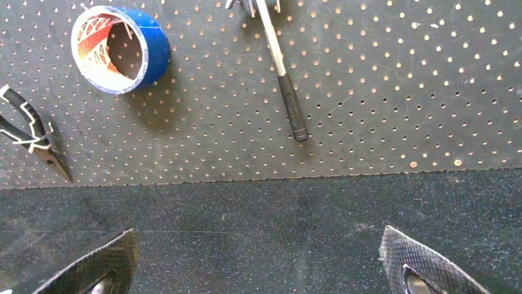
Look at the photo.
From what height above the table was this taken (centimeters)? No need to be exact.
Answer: It's 24 cm up.
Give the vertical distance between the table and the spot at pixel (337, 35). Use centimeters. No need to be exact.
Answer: Its height is 18 cm.
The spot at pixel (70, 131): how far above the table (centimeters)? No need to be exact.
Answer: Its height is 10 cm.
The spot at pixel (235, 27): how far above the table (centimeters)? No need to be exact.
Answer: Its height is 21 cm.
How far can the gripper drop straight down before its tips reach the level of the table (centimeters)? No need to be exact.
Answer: The tips are 16 cm up.
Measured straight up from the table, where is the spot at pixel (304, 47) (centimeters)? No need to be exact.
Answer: It's 17 cm up.
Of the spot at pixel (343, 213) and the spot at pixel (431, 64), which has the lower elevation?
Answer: It's the spot at pixel (343, 213).
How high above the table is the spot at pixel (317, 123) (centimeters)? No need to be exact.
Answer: Its height is 8 cm.
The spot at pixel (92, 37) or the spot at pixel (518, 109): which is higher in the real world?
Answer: It's the spot at pixel (92, 37).
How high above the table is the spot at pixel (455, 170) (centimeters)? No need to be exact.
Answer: It's 0 cm up.
